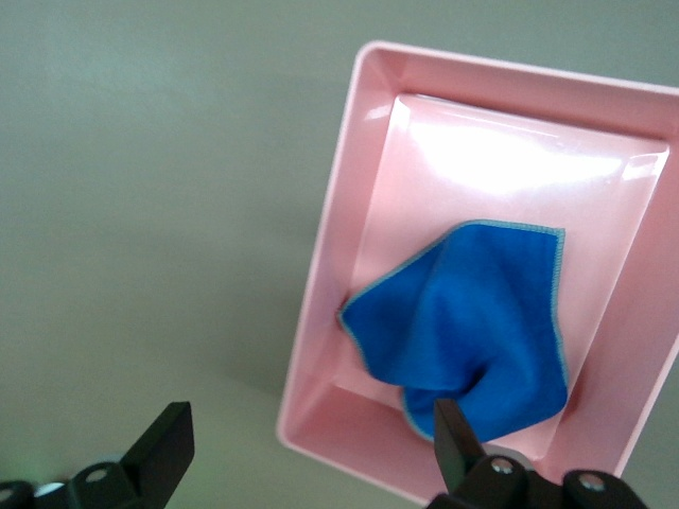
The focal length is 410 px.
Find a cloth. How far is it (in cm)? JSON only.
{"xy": [458, 323], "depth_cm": 35.6}
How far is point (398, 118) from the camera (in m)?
0.364
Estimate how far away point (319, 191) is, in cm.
39.9
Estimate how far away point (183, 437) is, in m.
0.141
